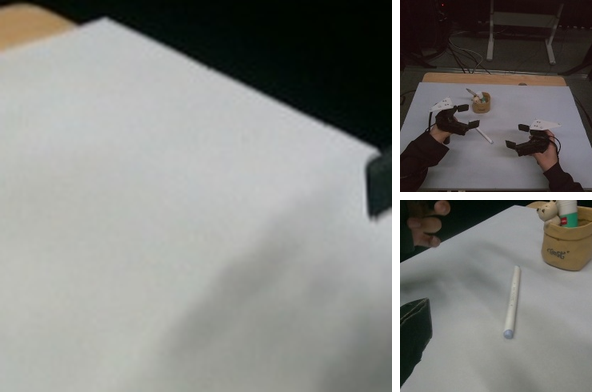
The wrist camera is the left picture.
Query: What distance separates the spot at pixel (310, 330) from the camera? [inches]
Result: I'd say 13.6 in.
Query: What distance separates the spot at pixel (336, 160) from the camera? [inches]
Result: I'd say 21.0 in.
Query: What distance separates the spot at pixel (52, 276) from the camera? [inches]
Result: I'd say 12.5 in.
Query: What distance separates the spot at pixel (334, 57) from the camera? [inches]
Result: I'd say 47.2 in.
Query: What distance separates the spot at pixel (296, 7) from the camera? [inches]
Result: I'd say 47.0 in.
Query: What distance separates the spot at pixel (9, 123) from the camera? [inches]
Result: I'd say 16.6 in.
